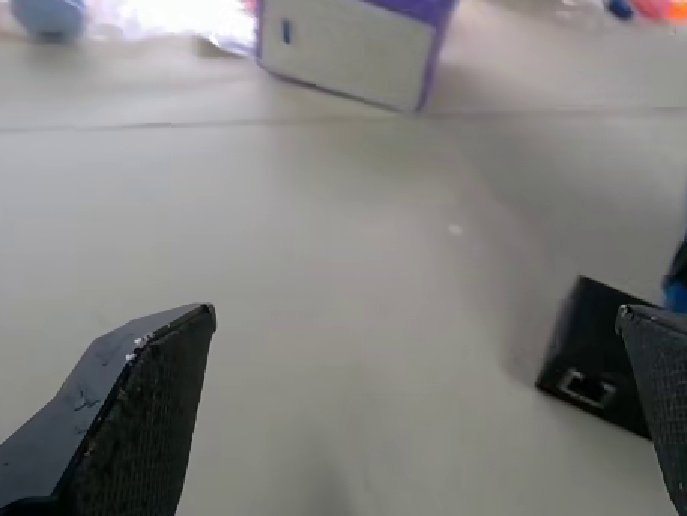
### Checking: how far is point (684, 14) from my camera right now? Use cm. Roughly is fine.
53 centimeters.

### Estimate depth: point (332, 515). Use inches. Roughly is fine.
5 inches.

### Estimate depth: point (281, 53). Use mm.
275 millimeters.

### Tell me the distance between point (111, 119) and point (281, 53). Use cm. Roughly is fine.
8 centimeters.

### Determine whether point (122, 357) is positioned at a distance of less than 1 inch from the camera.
No.

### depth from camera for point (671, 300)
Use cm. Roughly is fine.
21 centimeters.

